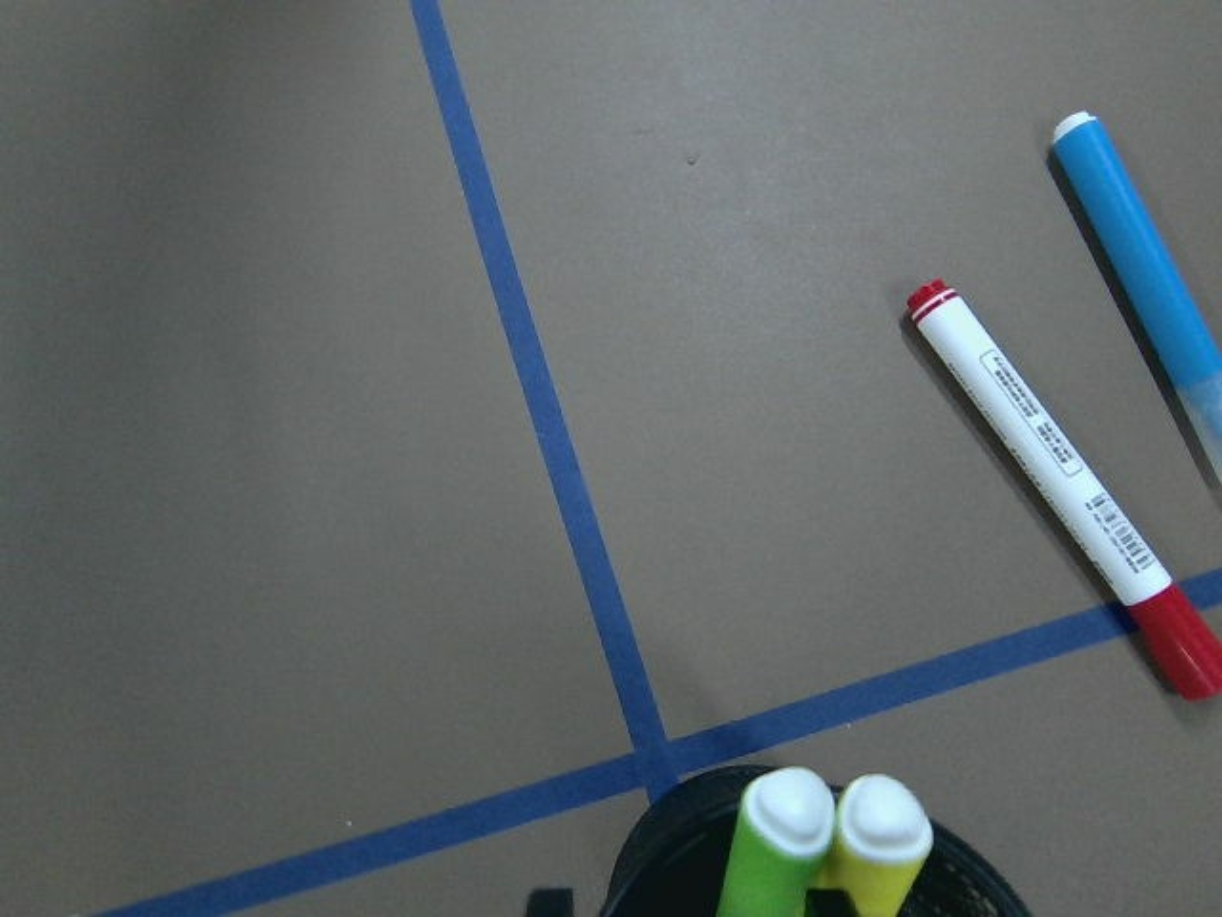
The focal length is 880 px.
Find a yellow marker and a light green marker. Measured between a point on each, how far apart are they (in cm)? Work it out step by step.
Yellow marker: pixel (879, 854), depth ≈ 14.6 cm
Light green marker: pixel (774, 854), depth ≈ 14.9 cm
Offset in the image plane ≈ 1.7 cm
Depth offset = 14.9 - 14.6 = 0.3 cm
Total distance = √(offset in the image plane² + depth offset²) = √(1.7² + 0.3²) = 1.7 cm
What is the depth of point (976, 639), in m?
0.261
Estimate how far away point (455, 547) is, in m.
0.274
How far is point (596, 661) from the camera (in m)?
0.263
